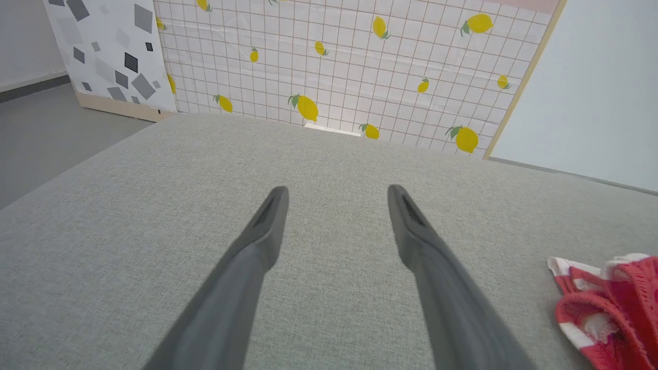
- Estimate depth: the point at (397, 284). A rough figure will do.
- 20 cm
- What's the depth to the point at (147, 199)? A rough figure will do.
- 25 cm
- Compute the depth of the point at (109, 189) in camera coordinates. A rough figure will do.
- 26 cm
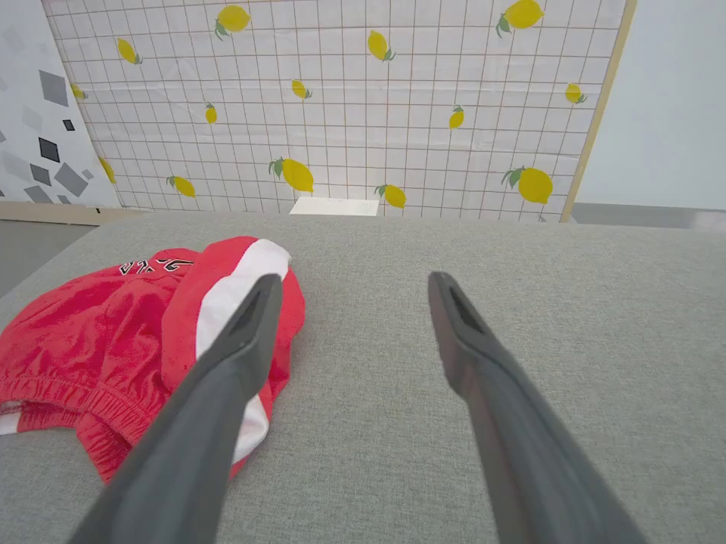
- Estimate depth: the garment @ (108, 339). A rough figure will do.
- 21 cm
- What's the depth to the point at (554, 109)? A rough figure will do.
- 74 cm
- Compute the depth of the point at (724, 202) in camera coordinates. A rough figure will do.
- 91 cm
